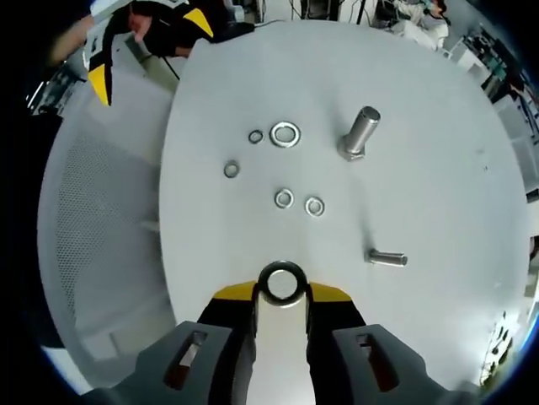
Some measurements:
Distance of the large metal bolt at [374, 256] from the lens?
approximately 144 millimetres

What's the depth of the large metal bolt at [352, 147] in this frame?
approximately 159 millimetres

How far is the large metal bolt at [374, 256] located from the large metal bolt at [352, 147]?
approximately 107 millimetres

